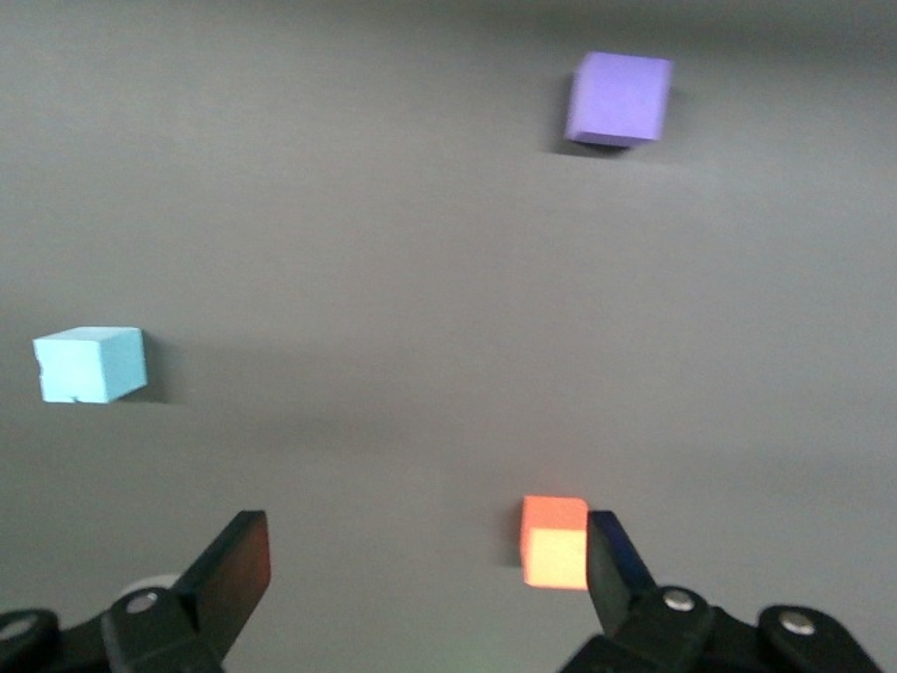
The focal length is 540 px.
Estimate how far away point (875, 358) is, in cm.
52.8
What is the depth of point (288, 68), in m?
0.485
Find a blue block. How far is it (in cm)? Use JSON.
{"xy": [94, 365], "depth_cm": 49.0}
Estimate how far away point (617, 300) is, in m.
0.523
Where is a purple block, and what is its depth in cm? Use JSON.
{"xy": [621, 91], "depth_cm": 43.0}
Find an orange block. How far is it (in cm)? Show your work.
Location: (552, 526)
Edge pixels: (553, 587), (554, 496)
Span in the image = √((554 - 553)² + (587 - 496)²) = 91 px
True span ≈ 8.7 cm
Depth = focal length · true span / span in the image = 540 · 8.7 / 91 = 51.6 cm
